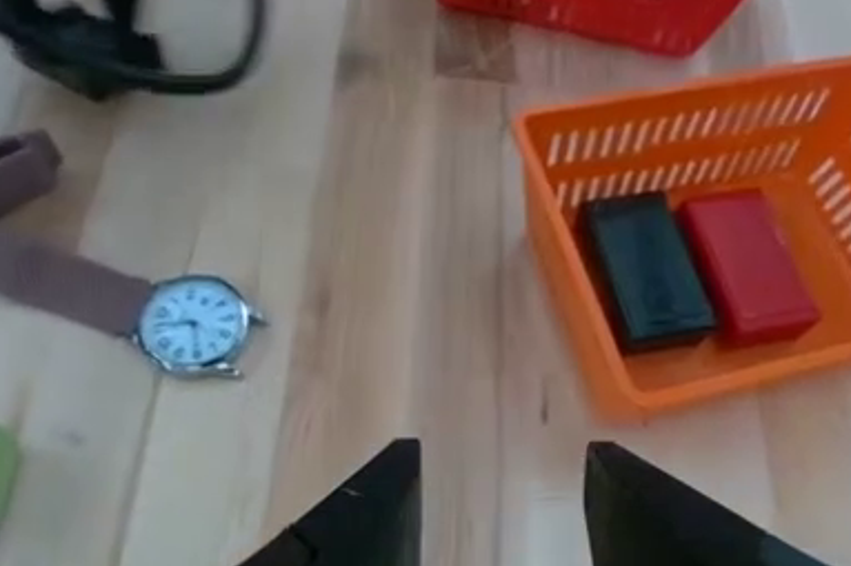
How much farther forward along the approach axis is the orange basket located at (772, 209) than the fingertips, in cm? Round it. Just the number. 21
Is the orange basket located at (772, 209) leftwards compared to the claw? no
